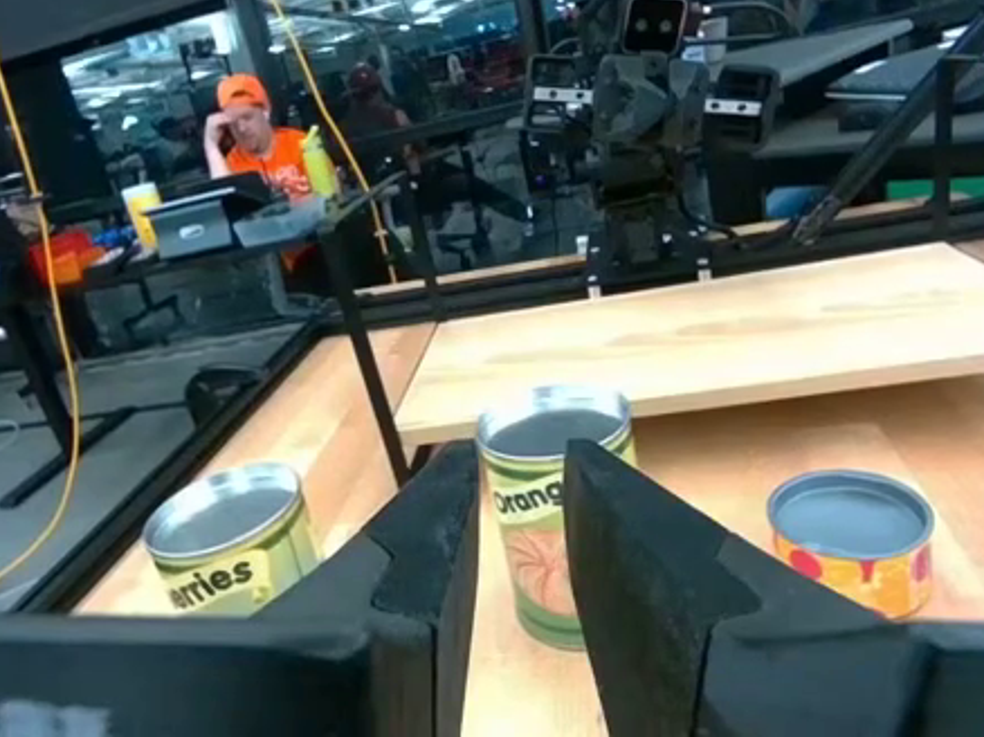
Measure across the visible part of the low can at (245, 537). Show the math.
True size: about 6.2 cm
Edge pixels: (161, 576), (304, 510)
Size in the image = sqrt((304 - 161)^2 + (576 - 510)^2) = 157 px
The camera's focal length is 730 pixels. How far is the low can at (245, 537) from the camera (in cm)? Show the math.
Distance = focal length * true size / size in the image = 730 * 6.2 / 157 = 28.8 cm
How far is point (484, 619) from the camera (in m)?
0.357
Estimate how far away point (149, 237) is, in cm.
230.0
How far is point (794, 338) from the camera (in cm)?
46.3
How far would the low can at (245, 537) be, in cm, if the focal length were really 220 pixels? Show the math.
Distance = focal length * true size / size in the image = 220 * 6.2 / 157 = 8.7 cm
